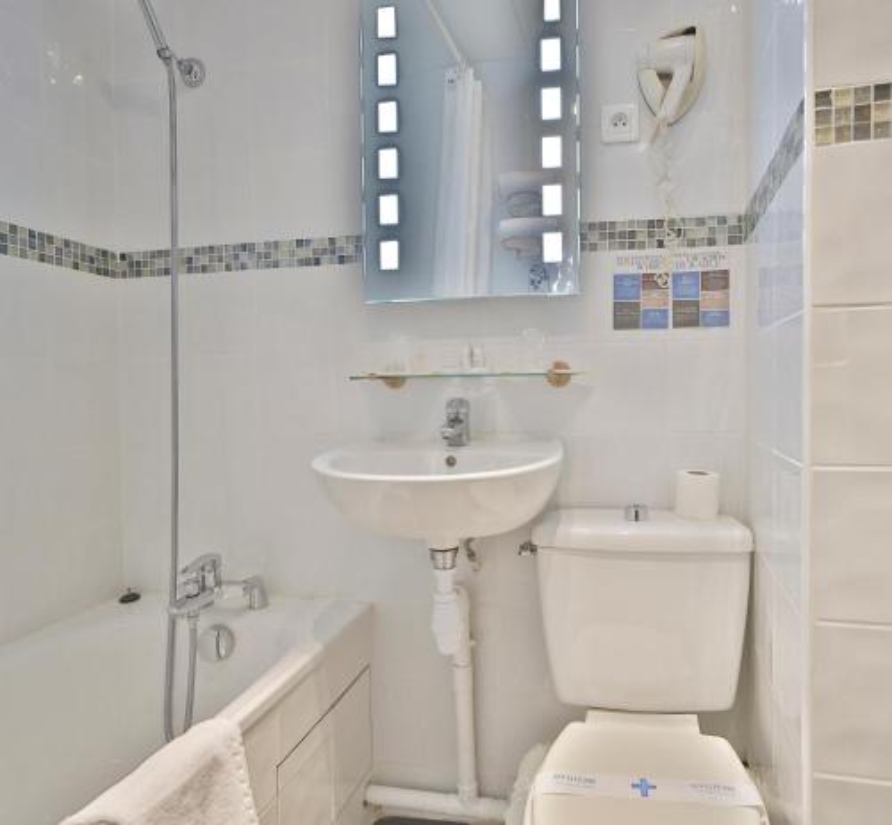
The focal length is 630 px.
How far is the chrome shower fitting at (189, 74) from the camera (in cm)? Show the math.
Edge pixels: (190, 57), (190, 88)
Real size ≈ 7.4 cm
Size in pixels = 88 - 57 = 31 px
Depth = focal length × real size / size in pixels = 630 × 7.4 / 31 = 150.4 cm
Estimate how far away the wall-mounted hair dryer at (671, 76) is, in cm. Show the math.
Edge pixels: (671, 31), (671, 125)
Real size ≈ 20.3 cm
Size in pixels = 125 - 31 = 94 px
Depth = focal length × real size / size in pixels = 630 × 20.3 / 94 = 136.1 cm
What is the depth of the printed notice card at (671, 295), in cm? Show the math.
Edge pixels: (612, 294), (730, 289)
Real size ≈ 26.2 cm
Size in pixels = √((730 - 612)² + (294 - 289)²) = 118 px
Depth = focal length × real size / size in pixels = 630 × 26.2 / 118 = 139.9 cm
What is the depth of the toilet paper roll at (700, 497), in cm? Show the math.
Edge pixels: (697, 469), (697, 519)
Real size ≈ 10.5 cm
Size in pixels = 519 - 469 = 50 px
Depth = focal length × real size / size in pixels = 630 × 10.5 / 50 = 132.3 cm
